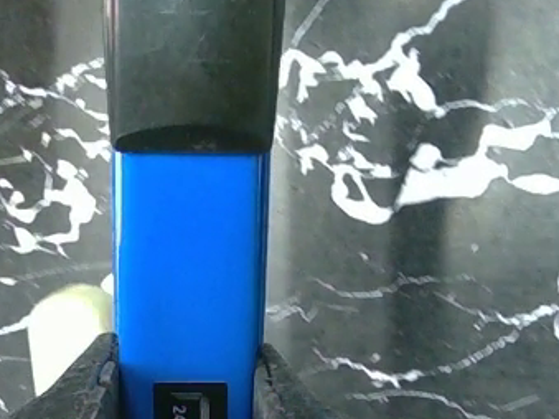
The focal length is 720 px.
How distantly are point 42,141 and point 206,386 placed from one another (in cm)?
18.3

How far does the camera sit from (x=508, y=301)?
0.720ft

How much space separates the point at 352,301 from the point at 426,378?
33 mm

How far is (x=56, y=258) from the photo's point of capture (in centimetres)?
27.2

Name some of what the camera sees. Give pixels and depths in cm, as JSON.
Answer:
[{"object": "blue stapler", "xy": [190, 274], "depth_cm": 11.5}]

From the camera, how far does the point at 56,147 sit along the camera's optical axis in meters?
0.271

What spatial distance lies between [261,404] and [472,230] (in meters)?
0.130

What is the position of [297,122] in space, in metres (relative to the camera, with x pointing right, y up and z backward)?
(0.005, 0.028, -0.240)

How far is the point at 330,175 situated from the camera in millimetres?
237

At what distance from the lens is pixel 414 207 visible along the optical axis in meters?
0.228

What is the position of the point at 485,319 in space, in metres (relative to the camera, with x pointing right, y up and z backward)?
(0.062, -0.034, -0.222)

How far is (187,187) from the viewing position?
11.2 cm

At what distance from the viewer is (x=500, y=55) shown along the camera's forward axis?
0.724 ft

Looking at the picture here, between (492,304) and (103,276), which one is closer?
(492,304)

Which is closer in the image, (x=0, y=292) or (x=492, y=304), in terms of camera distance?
(x=492, y=304)

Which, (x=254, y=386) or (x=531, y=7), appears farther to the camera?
(x=531, y=7)

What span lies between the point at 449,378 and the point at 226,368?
12.5 centimetres

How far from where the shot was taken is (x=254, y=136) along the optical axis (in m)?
0.109
